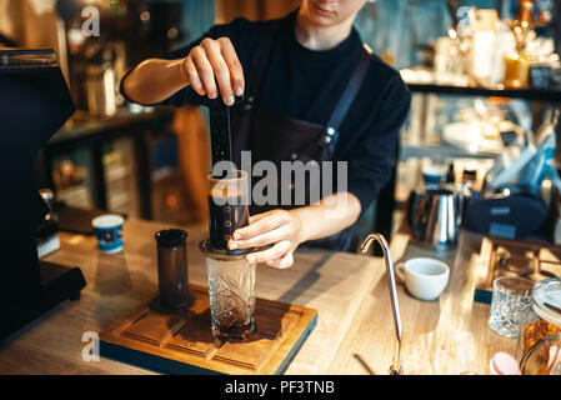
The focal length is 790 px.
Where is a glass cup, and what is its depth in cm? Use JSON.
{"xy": [231, 296], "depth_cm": 127.3}
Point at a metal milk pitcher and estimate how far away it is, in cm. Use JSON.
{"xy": [436, 216], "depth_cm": 168.2}
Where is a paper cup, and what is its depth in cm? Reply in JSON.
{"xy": [109, 233], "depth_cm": 161.0}
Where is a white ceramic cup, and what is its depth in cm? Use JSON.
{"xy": [424, 278], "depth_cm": 141.9}
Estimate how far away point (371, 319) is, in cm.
139.1
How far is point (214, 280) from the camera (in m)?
1.27
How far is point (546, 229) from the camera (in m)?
1.89
